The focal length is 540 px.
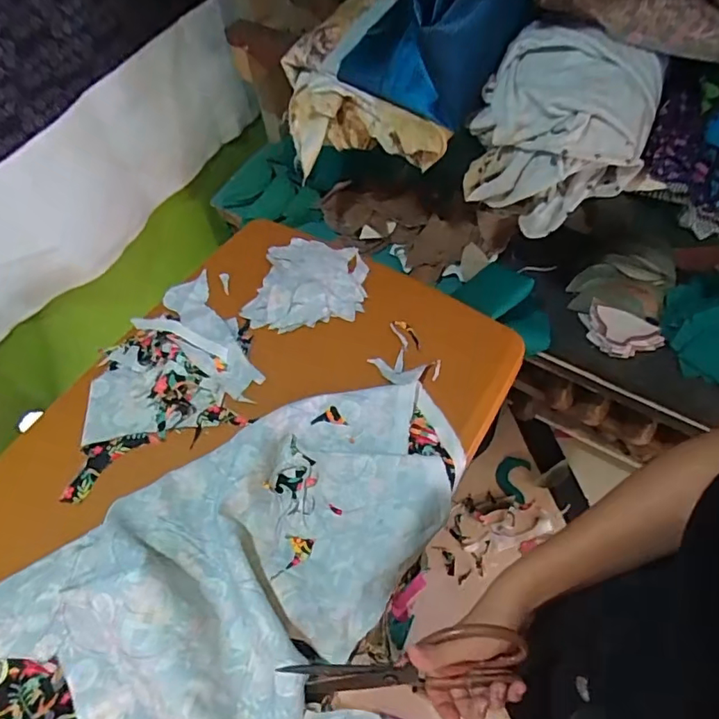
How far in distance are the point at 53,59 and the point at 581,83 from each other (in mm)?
677

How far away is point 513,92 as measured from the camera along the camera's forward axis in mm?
610

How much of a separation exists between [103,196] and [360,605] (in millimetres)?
803

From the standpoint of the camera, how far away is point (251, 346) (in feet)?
2.363

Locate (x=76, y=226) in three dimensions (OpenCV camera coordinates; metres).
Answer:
(-0.477, -0.222, 0.920)

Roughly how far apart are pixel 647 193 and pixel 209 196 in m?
0.804

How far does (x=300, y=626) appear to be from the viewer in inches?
19.33

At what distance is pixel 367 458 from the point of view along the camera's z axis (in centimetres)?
58.8

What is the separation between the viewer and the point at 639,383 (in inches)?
30.39

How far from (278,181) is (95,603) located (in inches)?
32.34

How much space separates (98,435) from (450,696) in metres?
0.493

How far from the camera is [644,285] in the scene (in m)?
0.801

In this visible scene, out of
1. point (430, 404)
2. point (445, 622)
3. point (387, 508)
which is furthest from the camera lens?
point (445, 622)

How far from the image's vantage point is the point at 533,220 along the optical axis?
667 mm

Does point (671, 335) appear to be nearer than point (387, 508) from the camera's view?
No

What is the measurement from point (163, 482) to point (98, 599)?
15.8 cm

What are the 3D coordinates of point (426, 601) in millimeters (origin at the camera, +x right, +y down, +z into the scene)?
(153, 549, 1177)

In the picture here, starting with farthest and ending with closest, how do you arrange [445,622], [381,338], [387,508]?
[445,622] > [381,338] > [387,508]

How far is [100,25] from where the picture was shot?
79.1 centimetres

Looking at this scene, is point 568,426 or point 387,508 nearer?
point 387,508

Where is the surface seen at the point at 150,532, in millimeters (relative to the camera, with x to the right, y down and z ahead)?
(-213, 177, 534)

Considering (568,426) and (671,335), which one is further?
(568,426)

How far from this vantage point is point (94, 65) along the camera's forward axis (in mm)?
812
